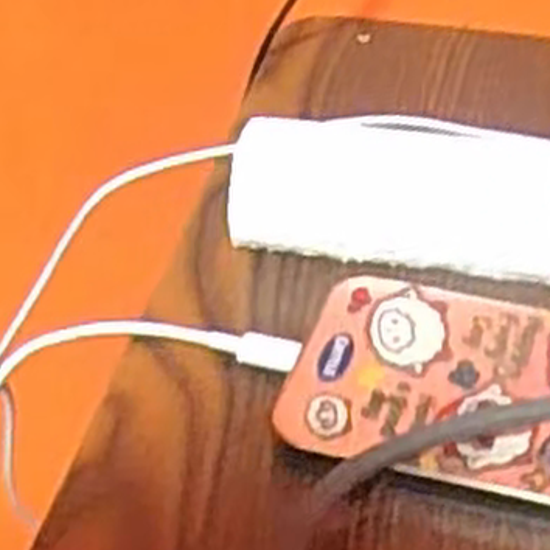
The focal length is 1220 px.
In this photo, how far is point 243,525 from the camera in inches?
11.88

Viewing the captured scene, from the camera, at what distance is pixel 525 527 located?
301mm

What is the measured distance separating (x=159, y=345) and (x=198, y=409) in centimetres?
3.0

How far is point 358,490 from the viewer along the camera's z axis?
306 mm

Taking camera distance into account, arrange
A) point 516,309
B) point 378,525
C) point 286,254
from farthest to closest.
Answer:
point 286,254 → point 516,309 → point 378,525

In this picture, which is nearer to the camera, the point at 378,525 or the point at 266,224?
the point at 378,525

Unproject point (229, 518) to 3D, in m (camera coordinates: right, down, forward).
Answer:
(-0.011, 0.059, 0.304)

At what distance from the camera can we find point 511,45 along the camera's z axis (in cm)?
48.7

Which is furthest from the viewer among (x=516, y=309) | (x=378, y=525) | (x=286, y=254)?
(x=286, y=254)

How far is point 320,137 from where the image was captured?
1.284 feet

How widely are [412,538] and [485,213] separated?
117mm

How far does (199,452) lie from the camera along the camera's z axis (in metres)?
0.326

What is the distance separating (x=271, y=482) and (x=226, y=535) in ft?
0.059

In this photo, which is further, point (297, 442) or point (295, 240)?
point (295, 240)

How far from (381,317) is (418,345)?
1.5cm

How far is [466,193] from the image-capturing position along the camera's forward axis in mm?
378

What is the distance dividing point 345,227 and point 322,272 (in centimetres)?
1.6

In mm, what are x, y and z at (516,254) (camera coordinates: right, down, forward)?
(75, -6, 374)

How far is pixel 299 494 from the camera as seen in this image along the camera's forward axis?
12.03 inches

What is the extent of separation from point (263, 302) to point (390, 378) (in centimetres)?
6.4

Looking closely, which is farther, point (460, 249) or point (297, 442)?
point (460, 249)

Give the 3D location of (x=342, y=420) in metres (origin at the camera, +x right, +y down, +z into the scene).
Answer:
(0.018, 0.038, 0.321)

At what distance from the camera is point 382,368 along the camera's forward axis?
1.098ft
